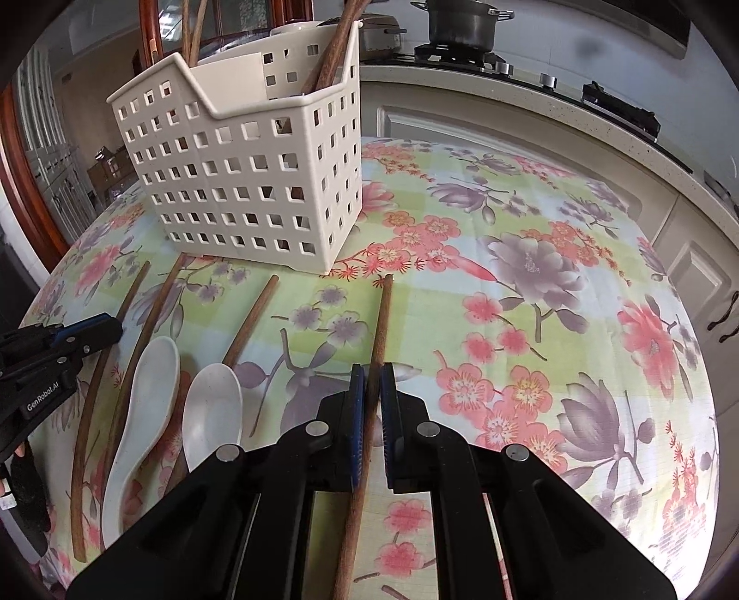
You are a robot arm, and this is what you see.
[request] What's the length of the vector from the spot at column 545, row 363 to the spot at column 259, row 82? Give it in millimetres. Answer in JSON.
[reply] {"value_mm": 252}
[request] what is distance of the spot at column 507, row 391 to the camera
Give it in millimetres. Answer in JSON.
[reply] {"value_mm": 126}
[request] For the log: distance between the spot at column 155, row 220 and the spot at column 510, row 297? Give it in millimetres. Answer in JSON.
[reply] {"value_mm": 358}
[request] Distance, the spot at column 541, row 382 to the spot at column 209, row 394? Give it in millimetres. Answer in JSON.
[reply] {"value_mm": 161}
[request] Estimate the distance from the camera to the spot at column 155, row 220. Give it in millimetres. Answer in JSON.
[reply] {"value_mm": 249}
[request] So which is further, the spot at column 541, row 382 or the spot at column 209, row 394? Answer in JSON.
[reply] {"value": "spot at column 541, row 382"}
[request] From this vantage point, how far off is the spot at column 510, row 297? Give it in millimetres. Answer in JSON.
[reply] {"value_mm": 164}
[request] does the camera sit more than 300 millimetres from the spot at column 545, row 363
Answer in JSON.
[reply] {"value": false}
